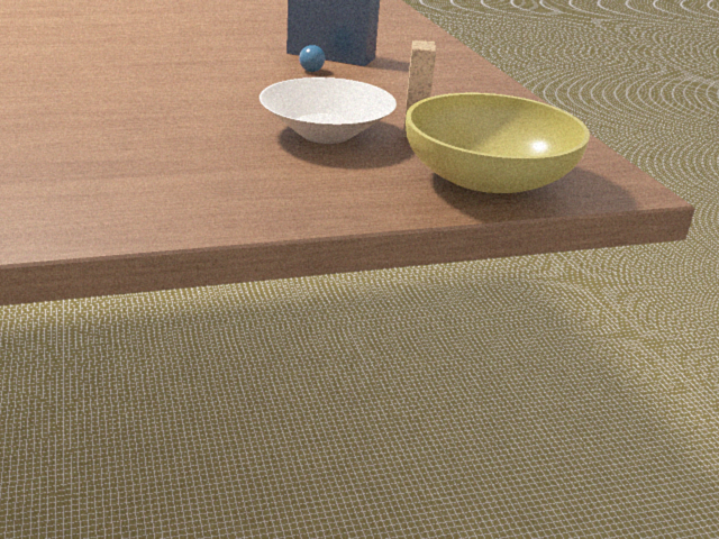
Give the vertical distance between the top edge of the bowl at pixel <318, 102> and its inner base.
Around 0.9 inches.

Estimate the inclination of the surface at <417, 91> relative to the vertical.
Around 0°.

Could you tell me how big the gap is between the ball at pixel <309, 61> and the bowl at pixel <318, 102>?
Around 4.2 inches.

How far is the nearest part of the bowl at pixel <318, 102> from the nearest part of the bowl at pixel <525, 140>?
Around 1.0 inches.

